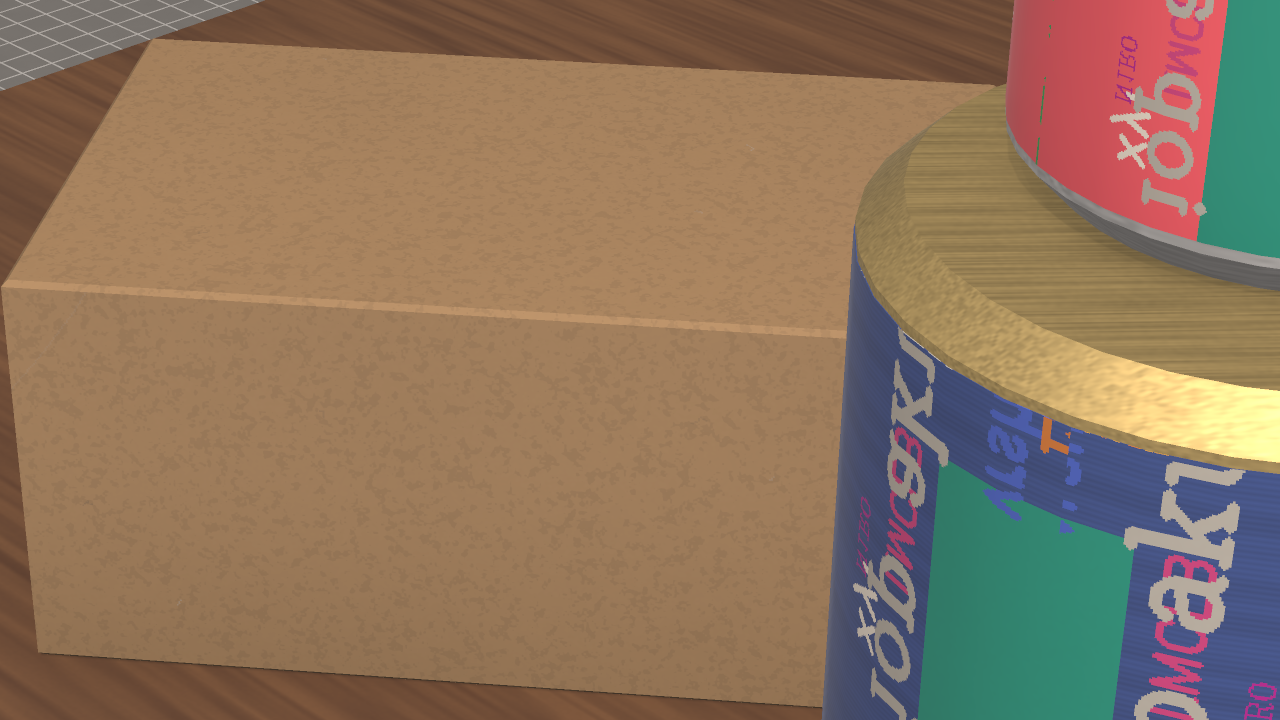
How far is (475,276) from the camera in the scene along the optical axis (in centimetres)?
40.5

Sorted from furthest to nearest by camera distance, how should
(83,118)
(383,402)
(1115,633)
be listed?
(83,118)
(383,402)
(1115,633)

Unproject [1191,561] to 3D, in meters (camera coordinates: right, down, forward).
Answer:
(0.043, 0.016, 0.223)

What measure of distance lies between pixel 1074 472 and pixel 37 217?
1.214ft

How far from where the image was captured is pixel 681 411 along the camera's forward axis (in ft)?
1.315

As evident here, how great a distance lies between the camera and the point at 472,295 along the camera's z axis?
0.400 metres

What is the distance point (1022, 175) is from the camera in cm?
25.1

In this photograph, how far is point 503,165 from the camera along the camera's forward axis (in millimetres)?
436

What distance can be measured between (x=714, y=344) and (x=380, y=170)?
2.71 inches

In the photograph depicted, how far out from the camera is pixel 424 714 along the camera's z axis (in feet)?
1.383

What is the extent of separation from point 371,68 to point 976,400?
25.3 cm

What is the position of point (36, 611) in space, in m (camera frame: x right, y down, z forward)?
(-0.091, 0.038, 0.428)

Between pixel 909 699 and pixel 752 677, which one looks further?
pixel 752 677

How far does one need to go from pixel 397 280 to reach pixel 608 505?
0.044 meters

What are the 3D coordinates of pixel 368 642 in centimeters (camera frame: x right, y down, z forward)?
(-4.1, 4.2, 42.5)

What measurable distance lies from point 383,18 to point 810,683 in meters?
0.274

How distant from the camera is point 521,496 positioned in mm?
410

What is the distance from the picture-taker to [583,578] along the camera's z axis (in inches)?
16.38

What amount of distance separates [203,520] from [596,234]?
0.071 m

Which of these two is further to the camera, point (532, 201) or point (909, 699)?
point (532, 201)

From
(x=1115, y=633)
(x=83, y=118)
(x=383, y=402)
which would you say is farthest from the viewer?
(x=83, y=118)

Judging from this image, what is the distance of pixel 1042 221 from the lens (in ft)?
0.799
